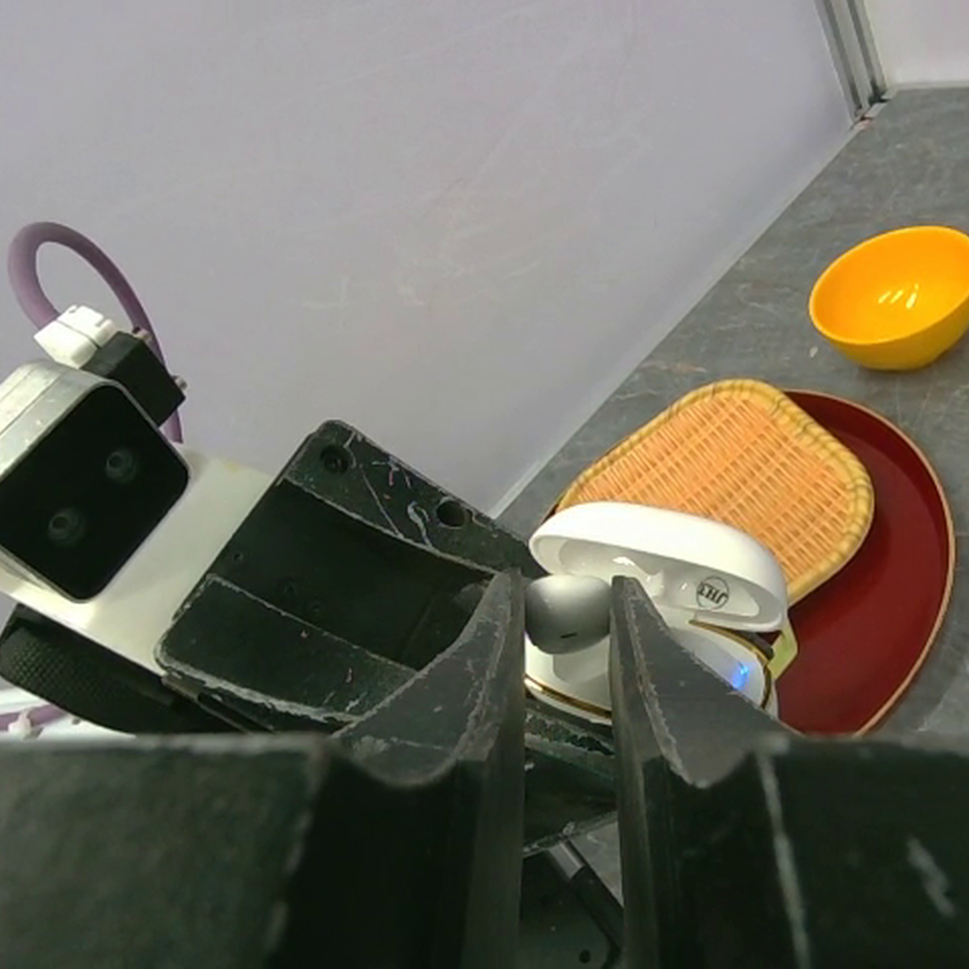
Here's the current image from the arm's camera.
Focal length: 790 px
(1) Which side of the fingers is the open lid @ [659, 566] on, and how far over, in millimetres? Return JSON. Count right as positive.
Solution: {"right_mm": 16}
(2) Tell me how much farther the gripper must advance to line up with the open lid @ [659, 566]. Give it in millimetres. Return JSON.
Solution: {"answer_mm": 6}
